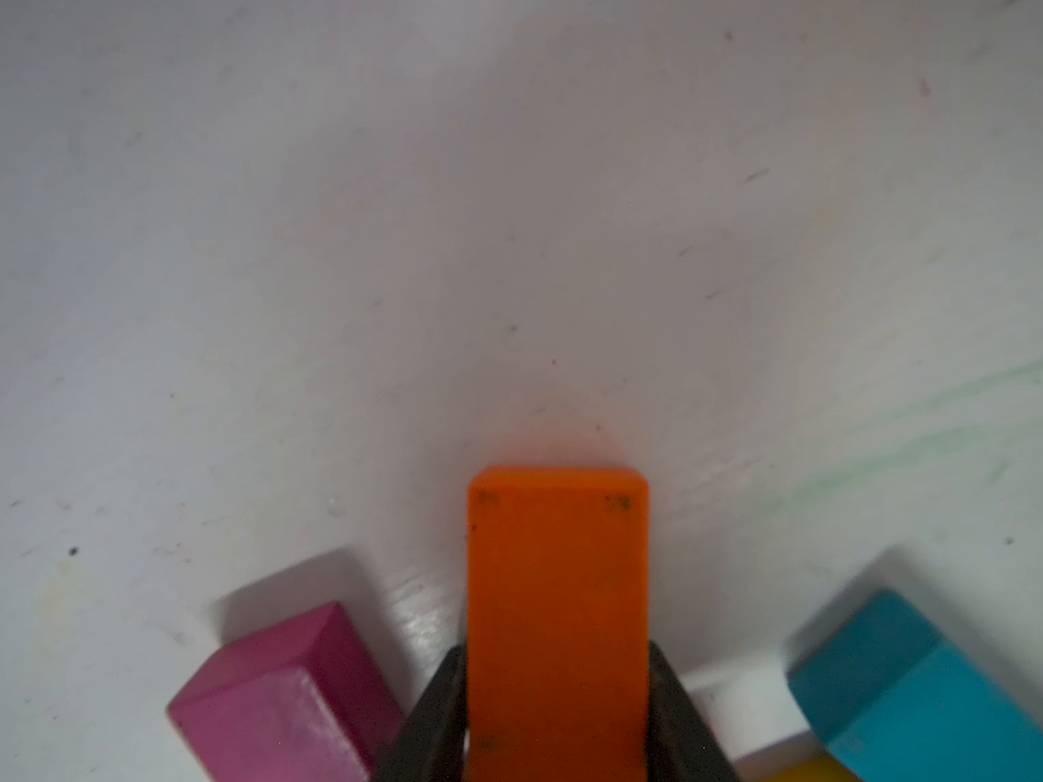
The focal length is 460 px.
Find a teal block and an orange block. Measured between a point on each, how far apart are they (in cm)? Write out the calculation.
Teal block: at (908, 712), depth ≈ 8.1 cm
Orange block: at (557, 524), depth ≈ 7.3 cm
Offset in the image plane ≈ 7.1 cm
Depth offset = 8.1 - 7.3 = 0.8 cm
Total distance = sqrt(offset in the image plane^2 + depth offset^2) = sqrt(7.1^2 + 0.8^2) = 7.1 cm
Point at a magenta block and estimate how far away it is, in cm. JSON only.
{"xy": [289, 718], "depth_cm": 8.1}
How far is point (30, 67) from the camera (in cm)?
7.0
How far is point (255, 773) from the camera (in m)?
0.084
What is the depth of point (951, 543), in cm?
9.0
